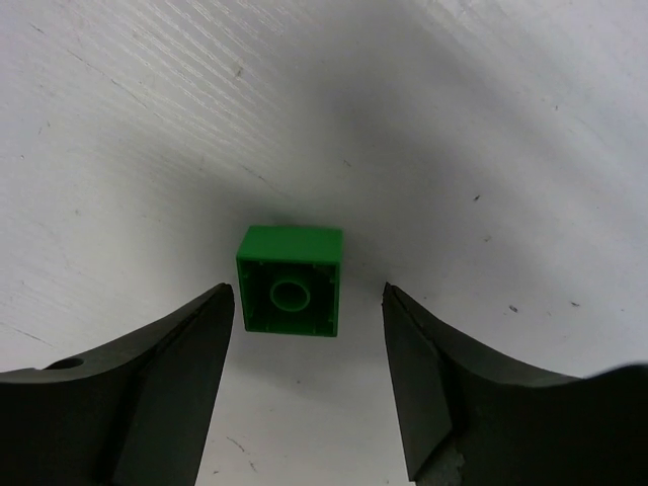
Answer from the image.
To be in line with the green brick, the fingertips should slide 0.2 in left.
